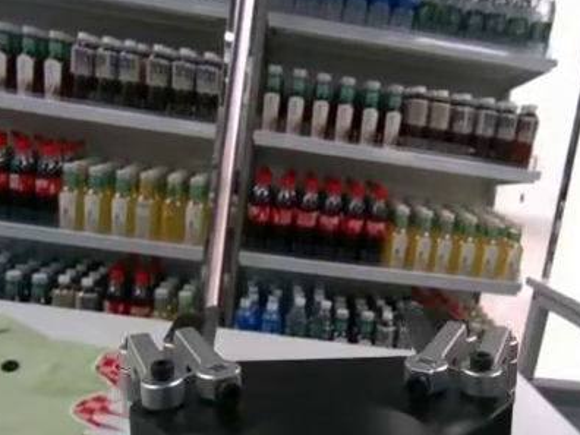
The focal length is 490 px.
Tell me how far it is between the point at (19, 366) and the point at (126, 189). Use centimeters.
It comes to 108.2 cm.
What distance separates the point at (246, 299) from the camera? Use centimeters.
Around 150.5 cm.
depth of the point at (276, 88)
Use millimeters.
Roughly 1471 mm.
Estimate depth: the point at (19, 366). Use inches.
I'd estimate 17.5 in.
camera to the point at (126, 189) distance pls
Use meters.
Approximately 1.476 m.
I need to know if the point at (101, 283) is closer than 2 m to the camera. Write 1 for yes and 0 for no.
1
